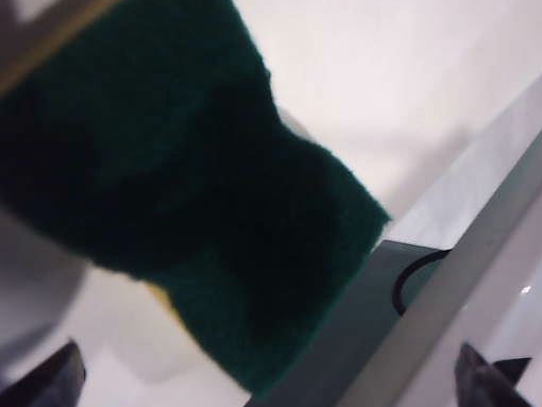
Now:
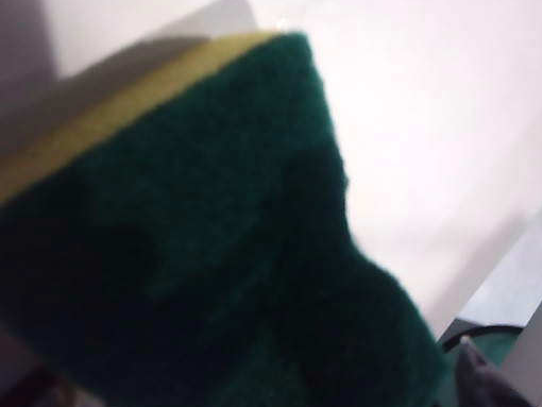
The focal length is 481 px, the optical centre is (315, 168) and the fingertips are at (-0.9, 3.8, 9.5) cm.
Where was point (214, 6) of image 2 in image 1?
out of view
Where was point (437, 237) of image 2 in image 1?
[385, 140]
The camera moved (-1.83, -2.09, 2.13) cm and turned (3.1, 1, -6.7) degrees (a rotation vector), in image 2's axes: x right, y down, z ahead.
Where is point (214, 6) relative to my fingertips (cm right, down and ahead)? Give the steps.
Match in image 1: out of view, so can't triangulate
Depth ≈ 10.9 cm
Right of the camera = (x - centre x) × depth / focal length = (214 - 315) × 10.9 / 481 = -2.3 cm
Down from the camera = (y - centre y) × depth / focal length = (6 - 168) × 10.9 / 481 = -3.7 cm
Offset = (right, down, depth) - fingertips = (-2.3, -3.7, 10.9) - (-0.9, 3.8, 9.5) = (-1.4, -7.5, 1.4) cm
Is that point where the fingertips would close? no
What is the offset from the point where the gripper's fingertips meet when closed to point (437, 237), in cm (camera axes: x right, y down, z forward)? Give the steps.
Match in image 1: (385, 140)
Lens distortion: small
Without the rotation = (385, 140) rotated by (-3.1, -1, 6.7) degrees = (378, 174)
Disparity in y = 174 - 237 = -63 px
Pixels from centre = 174 - 168 = 6 px
Depth = (focal length × move down - pixels from centre × move ahead) / disparity = (481 × (-2.09) - 6 × 2.13) / (-63) = (-1005.29 - 12.78) / (-63) = -1018.07 / (-63) = 16.2 cm
Right of the camera = (x - centre x) × depth / focal length = (437 - 315) × 16.2 / 481 = 4.1 cm
Down from the camera = (y - centre y) × depth / focal length = (237 - 168) × 16.2 / 481 = 2.3 cm
Offset = (right, down, depth) - fingertips = (4.1, 2.3, 16.2) - (-0.9, 3.8, 9.5) = (5.0, -1.5, 6.7) cm
Is that point where the fingertips would close? no
